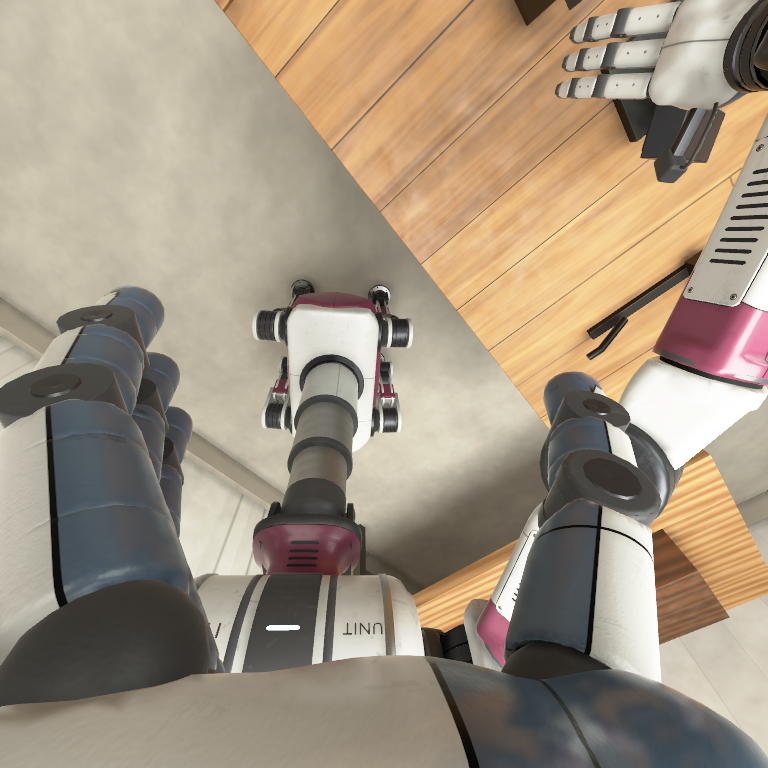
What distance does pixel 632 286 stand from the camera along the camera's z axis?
0.803m

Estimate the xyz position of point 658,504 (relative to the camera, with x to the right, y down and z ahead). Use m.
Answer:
(0.062, 0.027, 0.083)

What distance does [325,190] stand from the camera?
4.490 ft

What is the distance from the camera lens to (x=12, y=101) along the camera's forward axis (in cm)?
119.6

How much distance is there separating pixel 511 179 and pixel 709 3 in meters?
0.413

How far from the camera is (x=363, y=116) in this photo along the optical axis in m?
0.629

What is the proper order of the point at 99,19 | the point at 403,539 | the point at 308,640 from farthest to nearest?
the point at 403,539, the point at 99,19, the point at 308,640

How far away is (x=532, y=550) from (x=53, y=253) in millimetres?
1955

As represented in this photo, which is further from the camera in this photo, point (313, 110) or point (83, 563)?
point (313, 110)

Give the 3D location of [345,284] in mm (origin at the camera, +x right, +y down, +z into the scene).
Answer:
(-161, -417, 1544)

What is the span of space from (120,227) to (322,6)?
1229 millimetres

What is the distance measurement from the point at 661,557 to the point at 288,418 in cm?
141.2

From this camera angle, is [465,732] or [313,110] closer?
[465,732]

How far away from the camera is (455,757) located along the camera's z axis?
0.025 metres

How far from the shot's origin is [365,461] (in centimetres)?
202.7

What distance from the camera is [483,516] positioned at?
229.8cm

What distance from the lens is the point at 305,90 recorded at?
0.608 metres

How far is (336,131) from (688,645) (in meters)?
3.047

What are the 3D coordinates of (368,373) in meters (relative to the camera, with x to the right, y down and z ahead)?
(-0.047, -0.032, 1.130)

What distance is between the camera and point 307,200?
1.382 metres

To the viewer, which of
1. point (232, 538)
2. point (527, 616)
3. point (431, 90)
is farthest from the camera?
point (232, 538)

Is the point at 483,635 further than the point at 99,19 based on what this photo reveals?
No

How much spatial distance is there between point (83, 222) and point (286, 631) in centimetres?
166.2
